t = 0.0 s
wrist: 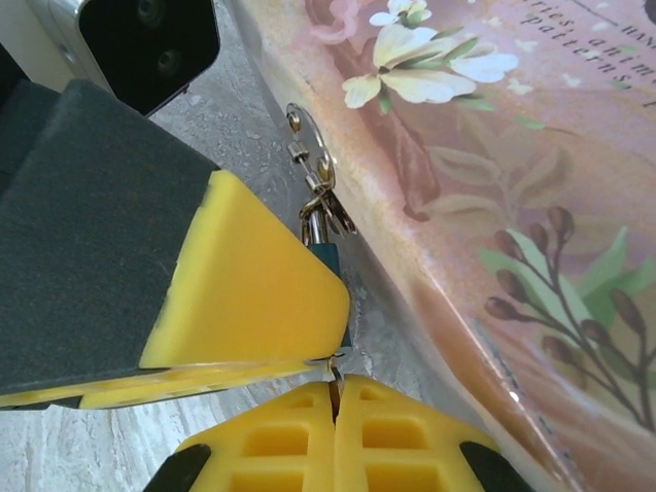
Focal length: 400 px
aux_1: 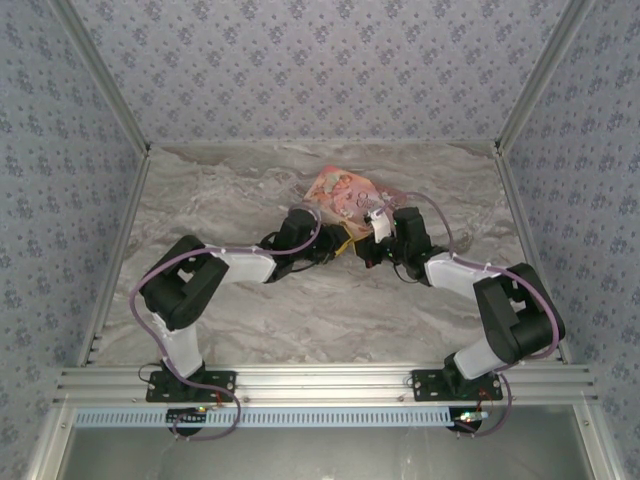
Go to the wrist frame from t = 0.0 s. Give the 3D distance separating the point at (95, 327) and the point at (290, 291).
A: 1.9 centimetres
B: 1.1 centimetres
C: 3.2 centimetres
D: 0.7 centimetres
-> C
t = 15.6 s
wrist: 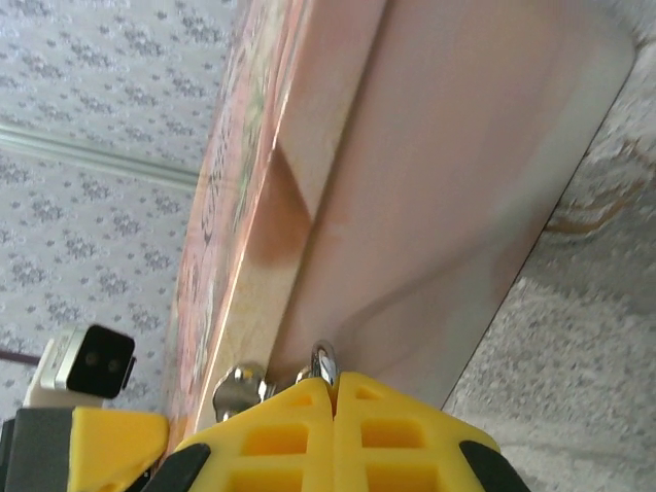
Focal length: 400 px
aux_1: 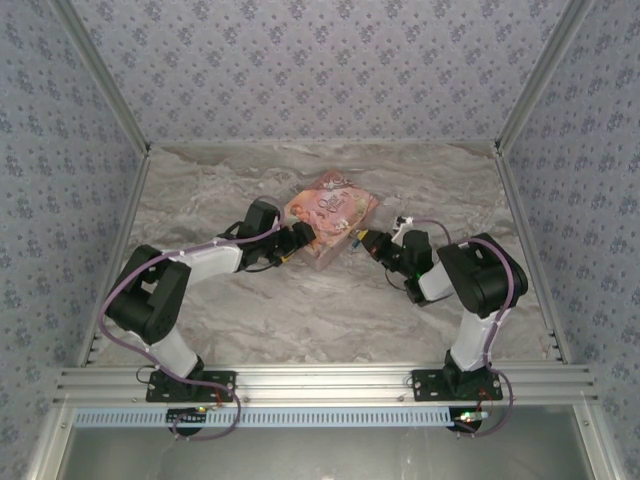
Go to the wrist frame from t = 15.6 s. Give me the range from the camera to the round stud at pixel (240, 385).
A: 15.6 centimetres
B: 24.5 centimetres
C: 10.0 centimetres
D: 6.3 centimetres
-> C
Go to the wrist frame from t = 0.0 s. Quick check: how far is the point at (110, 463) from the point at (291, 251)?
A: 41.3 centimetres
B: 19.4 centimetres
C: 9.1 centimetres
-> B
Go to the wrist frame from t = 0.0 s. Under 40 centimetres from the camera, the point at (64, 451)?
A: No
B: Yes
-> B
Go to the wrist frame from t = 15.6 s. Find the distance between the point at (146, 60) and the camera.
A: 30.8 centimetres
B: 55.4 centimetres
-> B
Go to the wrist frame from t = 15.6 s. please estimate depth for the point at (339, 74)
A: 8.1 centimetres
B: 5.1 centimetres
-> A
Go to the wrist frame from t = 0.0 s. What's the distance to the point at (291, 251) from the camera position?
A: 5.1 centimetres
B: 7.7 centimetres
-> B
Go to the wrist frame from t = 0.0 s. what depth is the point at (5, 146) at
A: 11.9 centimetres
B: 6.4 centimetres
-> B
